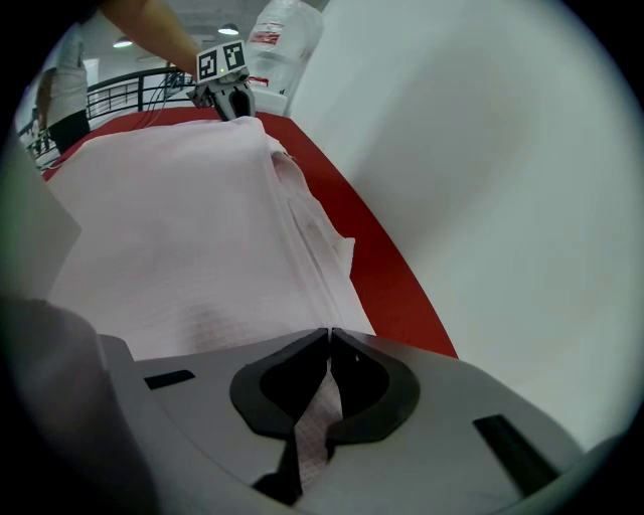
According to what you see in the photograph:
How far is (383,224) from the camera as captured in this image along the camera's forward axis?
25.1 centimetres

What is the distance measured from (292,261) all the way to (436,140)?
24.9 centimetres

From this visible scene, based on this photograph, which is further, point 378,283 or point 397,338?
point 378,283

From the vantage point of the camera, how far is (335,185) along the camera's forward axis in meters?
0.273

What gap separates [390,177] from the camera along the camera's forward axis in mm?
229

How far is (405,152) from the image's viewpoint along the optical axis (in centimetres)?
20.0

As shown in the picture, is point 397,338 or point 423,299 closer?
point 397,338

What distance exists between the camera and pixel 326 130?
352 millimetres

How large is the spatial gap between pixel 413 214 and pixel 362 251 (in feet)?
0.334

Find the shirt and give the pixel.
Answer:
(182, 232)

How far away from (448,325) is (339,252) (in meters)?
0.188

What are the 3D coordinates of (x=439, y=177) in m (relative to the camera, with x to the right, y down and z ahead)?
(0.150, -0.107, 0.167)

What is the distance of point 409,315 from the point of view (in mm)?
161

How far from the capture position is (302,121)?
0.457m

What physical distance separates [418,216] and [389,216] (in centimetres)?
4.9

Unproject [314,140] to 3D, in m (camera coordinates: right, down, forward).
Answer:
(-0.043, -0.354, 0.401)

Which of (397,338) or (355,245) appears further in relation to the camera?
(355,245)

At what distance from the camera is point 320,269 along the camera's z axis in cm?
13.1
